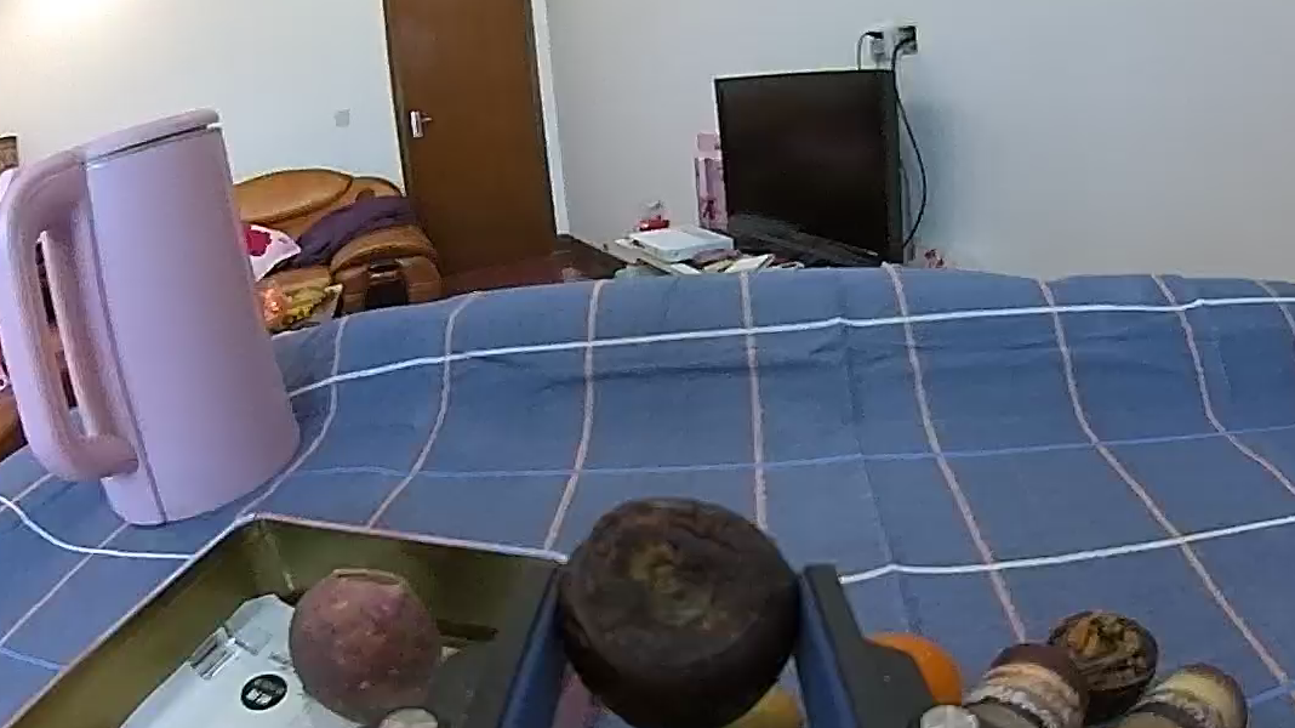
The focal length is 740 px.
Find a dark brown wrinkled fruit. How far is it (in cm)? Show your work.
Position in the image: (675, 601)
Edges: (586, 540), (769, 686)
Size in pixels = sqrt((769 - 586)^2 + (686 - 540)^2) = 234 px
Actual size: about 3.5 cm
Depth = focal length * actual size / size in pixels = 740 * 3.5 / 234 = 11.1 cm
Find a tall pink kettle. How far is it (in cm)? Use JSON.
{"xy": [184, 420], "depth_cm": 33.2}
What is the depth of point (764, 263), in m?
1.951
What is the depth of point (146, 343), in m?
0.309
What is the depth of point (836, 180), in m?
1.690
